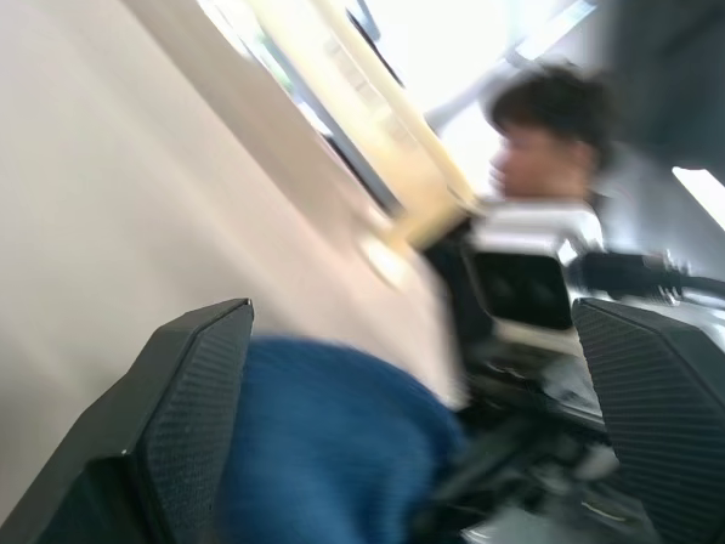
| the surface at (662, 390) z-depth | 71 millimeters |
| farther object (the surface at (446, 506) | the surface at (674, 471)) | the surface at (446, 506) |
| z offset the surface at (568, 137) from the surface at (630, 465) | 746 millimeters |
